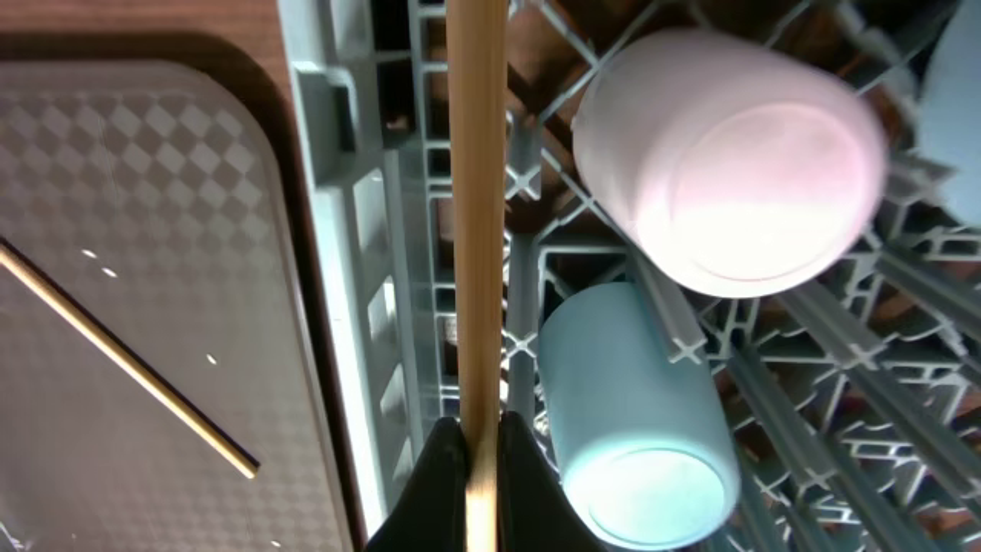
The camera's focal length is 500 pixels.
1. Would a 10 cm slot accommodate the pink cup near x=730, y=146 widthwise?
Yes.
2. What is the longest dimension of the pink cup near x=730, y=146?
Around 9.3 cm.
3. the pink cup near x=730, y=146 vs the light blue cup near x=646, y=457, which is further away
The light blue cup.
